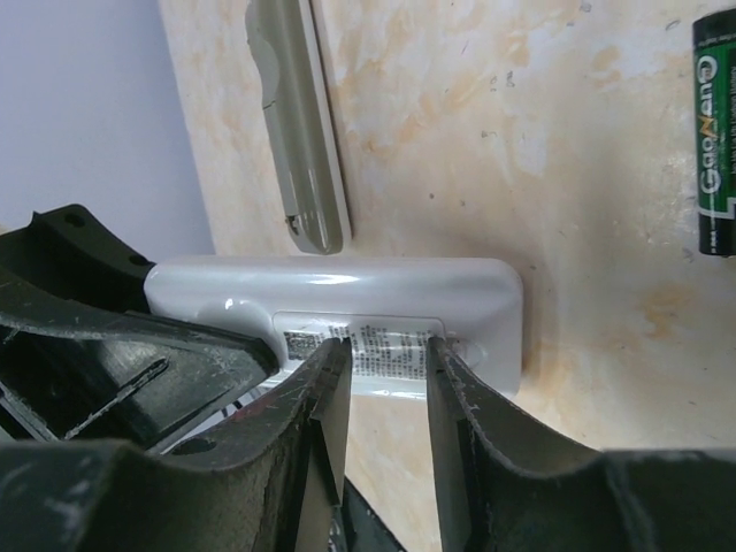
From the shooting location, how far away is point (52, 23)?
561mm

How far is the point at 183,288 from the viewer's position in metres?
0.17

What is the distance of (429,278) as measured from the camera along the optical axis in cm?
14.8

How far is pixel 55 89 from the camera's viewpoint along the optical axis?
574 millimetres

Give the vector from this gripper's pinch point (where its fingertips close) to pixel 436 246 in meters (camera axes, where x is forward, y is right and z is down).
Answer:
(0.042, 0.021, -0.033)

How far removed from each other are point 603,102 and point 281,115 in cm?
16.4

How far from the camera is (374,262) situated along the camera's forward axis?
159mm

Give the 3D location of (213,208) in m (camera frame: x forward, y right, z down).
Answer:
(0.573, -0.173, -0.076)

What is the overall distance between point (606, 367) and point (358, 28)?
0.521 ft

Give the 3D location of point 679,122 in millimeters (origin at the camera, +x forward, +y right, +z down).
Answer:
(98, 64, -32)

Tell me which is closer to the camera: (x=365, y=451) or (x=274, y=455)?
(x=274, y=455)

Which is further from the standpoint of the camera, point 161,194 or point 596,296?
point 161,194

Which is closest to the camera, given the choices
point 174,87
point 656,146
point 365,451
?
point 656,146

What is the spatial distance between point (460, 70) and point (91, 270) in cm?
16.2

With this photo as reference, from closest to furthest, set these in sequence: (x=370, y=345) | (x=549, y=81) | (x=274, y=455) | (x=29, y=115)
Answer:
(x=274, y=455) < (x=549, y=81) < (x=370, y=345) < (x=29, y=115)

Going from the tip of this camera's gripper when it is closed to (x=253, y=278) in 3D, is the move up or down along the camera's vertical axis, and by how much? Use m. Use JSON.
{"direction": "up", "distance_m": 0.020}

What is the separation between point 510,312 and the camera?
0.472ft

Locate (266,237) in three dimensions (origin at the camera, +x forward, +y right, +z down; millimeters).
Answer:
(407, -81, -31)

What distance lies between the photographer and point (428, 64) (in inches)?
6.56

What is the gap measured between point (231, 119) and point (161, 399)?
0.29m

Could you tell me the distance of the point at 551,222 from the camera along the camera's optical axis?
0.14 meters

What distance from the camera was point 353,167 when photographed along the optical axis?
235 millimetres

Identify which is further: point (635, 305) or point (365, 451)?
point (365, 451)

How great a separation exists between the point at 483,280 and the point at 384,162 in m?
0.09

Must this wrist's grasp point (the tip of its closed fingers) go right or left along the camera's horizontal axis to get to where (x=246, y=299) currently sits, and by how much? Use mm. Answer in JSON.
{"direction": "left", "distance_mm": 45}

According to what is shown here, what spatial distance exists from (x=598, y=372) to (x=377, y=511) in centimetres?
25.0

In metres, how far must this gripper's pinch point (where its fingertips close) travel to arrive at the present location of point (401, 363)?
0.01
